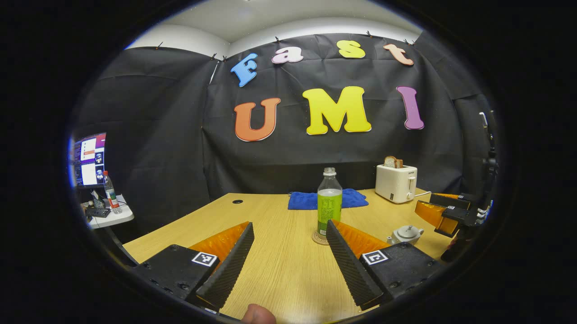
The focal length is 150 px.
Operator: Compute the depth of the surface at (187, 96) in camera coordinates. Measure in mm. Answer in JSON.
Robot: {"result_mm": 667}
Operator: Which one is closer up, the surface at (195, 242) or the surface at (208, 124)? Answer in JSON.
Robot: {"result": "surface at (195, 242)"}
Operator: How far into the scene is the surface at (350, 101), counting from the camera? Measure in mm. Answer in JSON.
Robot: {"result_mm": 612}
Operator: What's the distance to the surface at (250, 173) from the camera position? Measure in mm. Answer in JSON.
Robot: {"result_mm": 746}
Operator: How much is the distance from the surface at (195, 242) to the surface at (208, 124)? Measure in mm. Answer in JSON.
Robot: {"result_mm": 797}
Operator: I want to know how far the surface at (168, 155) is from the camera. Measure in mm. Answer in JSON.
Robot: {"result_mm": 603}
